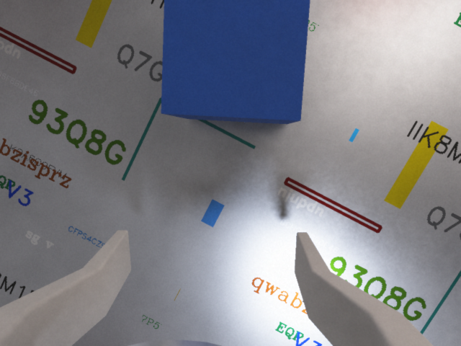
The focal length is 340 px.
Operator: Give the lateral move that would center the gripper on the block seen at (234,60). Use inches. Use a full sentence.
Robot: The TCP must translate sideways to align with the block seen at (234,60), by 0.4 in to the right.
Operator: How far does the arm still need to advance before the fingertips are even with the spot at pixel (248,278) in inches? Use a full sentence.
Robot: Along the gripper's pointing direction, the spot at pixel (248,278) lies ahead of the fingertips by 1.2 in.
Operator: Would the spot at pixel (422,307) remain out ahead of the end effector after it moves 1.7 in forward?
Robot: No.
Operator: How much more must the gripper move forward for its fingers to be level with the spot at pixel (150,182) in inches? Use a full sentence.
Robot: The remaining forward travel before the fingers are even with the spot at pixel (150,182) is 1.7 in.
Operator: Is the spot at pixel (150,182) positioned to the left or right of the gripper in this frame? Use a full sentence.
Robot: To center on the spot at pixel (150,182), the arm must translate left.
